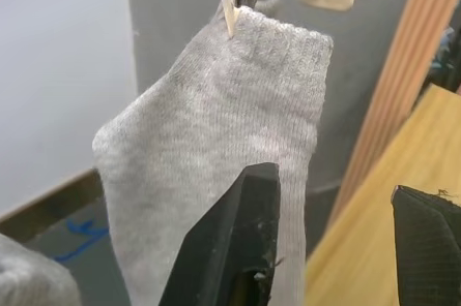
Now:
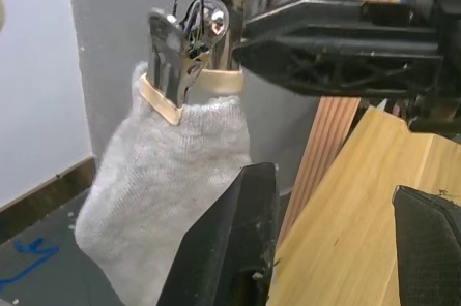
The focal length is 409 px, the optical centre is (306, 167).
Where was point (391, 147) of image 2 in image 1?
[456, 127]
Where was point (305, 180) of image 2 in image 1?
[357, 164]
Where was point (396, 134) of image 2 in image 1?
out of view
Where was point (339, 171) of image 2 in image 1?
[398, 149]
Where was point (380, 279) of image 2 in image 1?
hidden
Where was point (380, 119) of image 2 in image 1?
[444, 98]
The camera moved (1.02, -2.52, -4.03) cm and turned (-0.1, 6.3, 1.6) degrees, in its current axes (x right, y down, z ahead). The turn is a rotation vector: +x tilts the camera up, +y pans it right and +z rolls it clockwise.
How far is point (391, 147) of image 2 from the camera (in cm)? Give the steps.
Match in image 1: (456, 127)
Lens distortion: small
Corrected for the turn = (456, 127) rotated by (0.1, -6.3, -1.6) degrees = (406, 124)
Parallax in y = 124 - 147 = -23 px
Pixels from centre = 124 - 167 = -43 px
Depth = (focal length × move down - pixels from centre × move ahead) / parallax = (409 × (-2.52) - (-43) × (-4.03)) / (-23) = (-1030.68 - 173.29) / (-23) = -1203.97 / (-23) = 52.3 cm
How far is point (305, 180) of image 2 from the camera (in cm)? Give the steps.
Match in image 1: (357, 164)
Lens distortion: small
Corrected for the turn = (357, 164) rotated by (0.1, -6.3, -1.6) degrees = (312, 163)
Parallax in y = 163 - 180 = -17 px
Pixels from centre = 163 - 167 = -4 px
Depth = (focal length × move down - pixels from centre × move ahead) / parallax = (409 × (-2.52) - (-4) × (-4.03)) / (-17) = (-1030.68 - 16.12) / (-17) = -1046.8 / (-17) = 61.6 cm
